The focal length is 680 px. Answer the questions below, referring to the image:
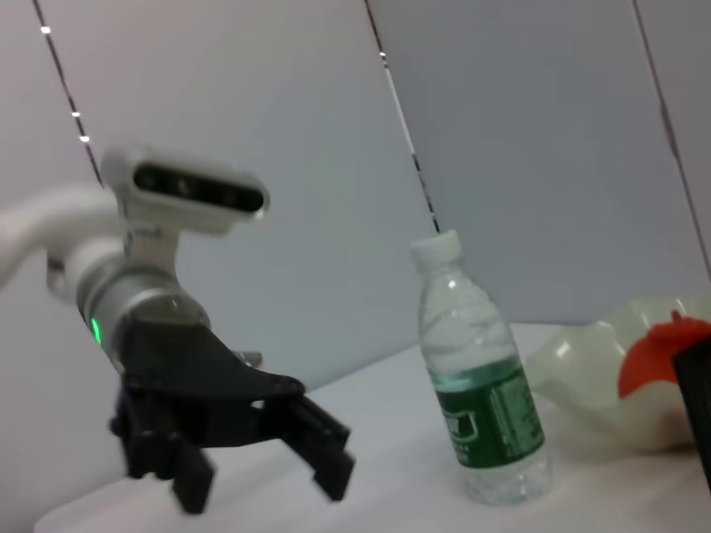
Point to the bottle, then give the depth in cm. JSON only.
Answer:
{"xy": [486, 403], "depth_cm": 43.3}

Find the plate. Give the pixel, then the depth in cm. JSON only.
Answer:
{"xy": [594, 379], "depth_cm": 55.0}

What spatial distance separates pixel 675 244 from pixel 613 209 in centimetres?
7.3

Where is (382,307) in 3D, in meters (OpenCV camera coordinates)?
(0.037, 0.058, 0.958)

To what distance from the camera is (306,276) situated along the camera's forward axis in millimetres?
921

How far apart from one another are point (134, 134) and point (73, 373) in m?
0.295

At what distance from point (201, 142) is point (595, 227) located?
0.487 m

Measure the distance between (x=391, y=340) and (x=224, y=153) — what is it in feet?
1.121

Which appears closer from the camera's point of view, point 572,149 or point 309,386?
point 572,149

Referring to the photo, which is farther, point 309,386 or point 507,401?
point 309,386

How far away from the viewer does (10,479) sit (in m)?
0.778

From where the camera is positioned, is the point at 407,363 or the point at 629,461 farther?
the point at 407,363

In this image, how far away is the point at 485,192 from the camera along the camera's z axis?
868mm

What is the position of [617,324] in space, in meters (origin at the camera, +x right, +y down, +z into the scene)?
(0.222, 0.049, 0.579)

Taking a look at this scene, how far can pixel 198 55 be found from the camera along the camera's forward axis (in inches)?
34.37

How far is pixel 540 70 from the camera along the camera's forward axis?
721 mm

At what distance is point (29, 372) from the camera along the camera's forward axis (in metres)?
0.798

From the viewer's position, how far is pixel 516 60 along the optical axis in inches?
29.33

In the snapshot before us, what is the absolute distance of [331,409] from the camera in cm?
79.2
